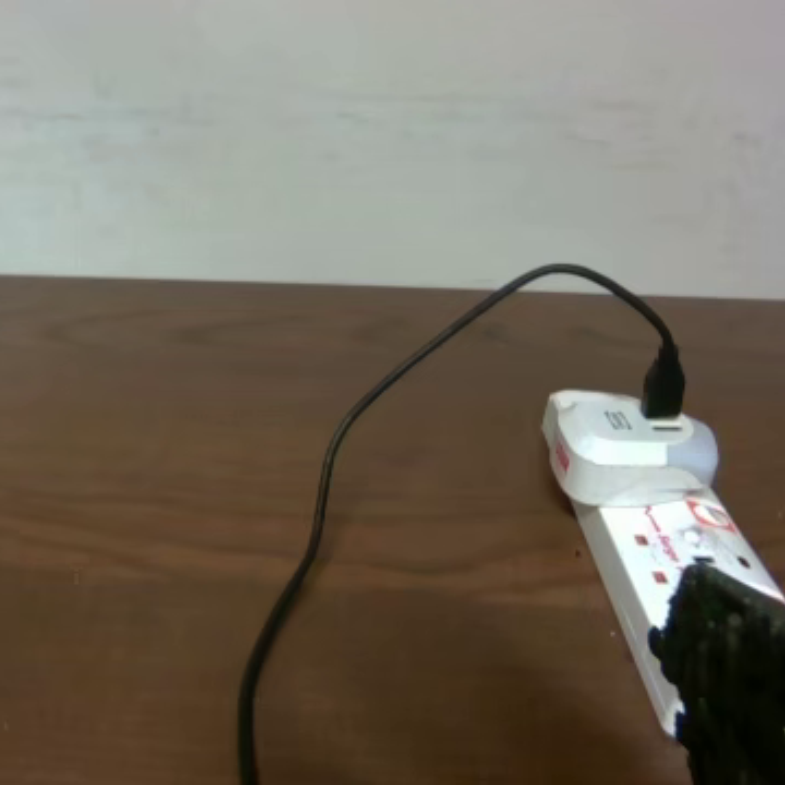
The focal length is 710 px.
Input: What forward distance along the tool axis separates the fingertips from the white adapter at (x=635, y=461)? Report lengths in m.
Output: Around 0.20 m forward.
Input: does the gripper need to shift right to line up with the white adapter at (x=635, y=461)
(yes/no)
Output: yes
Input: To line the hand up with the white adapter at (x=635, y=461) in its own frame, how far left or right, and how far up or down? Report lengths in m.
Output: It's 0.15 m right and 0.09 m down in the gripper's frame.
